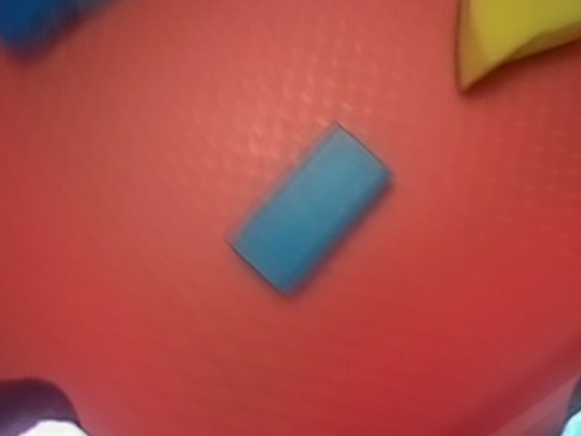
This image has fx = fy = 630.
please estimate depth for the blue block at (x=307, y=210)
Maybe 235 mm.
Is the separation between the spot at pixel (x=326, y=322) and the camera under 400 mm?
Yep
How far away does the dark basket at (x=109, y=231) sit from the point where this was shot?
I can't find the dark basket in this picture.
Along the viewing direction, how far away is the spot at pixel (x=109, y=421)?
It's 251 mm away.
